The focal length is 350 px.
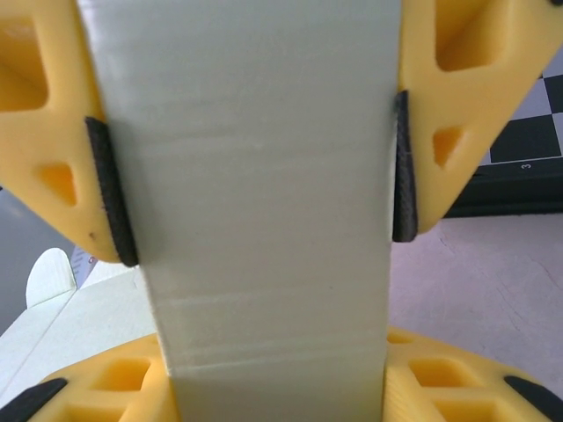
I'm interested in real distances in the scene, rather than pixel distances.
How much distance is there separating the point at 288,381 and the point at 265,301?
0.019 meters

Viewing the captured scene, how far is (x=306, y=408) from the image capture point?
0.067 metres

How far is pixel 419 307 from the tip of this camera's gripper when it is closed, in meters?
0.193

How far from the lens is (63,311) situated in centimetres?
42.9

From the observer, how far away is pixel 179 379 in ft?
0.206

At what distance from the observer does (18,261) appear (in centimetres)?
50.9

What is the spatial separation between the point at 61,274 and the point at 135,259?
504 mm

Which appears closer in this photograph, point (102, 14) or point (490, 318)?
point (102, 14)

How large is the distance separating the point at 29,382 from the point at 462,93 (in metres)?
0.494

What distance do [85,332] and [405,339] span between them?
1.346 feet

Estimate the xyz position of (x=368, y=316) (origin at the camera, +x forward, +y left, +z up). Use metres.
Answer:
(0.060, -0.016, -0.018)

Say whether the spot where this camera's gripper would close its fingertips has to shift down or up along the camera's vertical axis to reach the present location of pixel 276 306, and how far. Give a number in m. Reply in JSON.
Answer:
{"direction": "up", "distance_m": 0.019}

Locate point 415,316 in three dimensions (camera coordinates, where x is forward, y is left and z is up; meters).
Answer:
(0.250, -0.100, -0.076)

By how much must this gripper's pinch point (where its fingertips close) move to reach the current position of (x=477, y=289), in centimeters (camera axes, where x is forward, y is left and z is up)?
(14.9, -13.9, -2.0)

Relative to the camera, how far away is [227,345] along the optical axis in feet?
0.199

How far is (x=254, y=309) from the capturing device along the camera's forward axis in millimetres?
58

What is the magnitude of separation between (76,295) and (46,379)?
17.08 inches

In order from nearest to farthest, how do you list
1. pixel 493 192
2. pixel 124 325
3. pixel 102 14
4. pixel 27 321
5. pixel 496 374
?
1. pixel 102 14
2. pixel 496 374
3. pixel 493 192
4. pixel 124 325
5. pixel 27 321

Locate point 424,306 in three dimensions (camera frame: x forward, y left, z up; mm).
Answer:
(251, -107, -69)

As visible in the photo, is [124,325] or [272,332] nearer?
[272,332]

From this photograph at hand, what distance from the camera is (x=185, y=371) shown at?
0.062 metres

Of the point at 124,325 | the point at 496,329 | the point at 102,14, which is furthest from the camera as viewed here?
the point at 124,325

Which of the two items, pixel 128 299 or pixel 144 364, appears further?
pixel 128 299

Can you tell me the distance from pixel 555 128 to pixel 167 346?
0.946 ft

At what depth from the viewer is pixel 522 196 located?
0.809 ft

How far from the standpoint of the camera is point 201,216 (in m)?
0.051

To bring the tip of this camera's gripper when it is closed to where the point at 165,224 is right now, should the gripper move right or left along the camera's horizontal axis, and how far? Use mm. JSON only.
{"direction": "left", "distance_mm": 18}
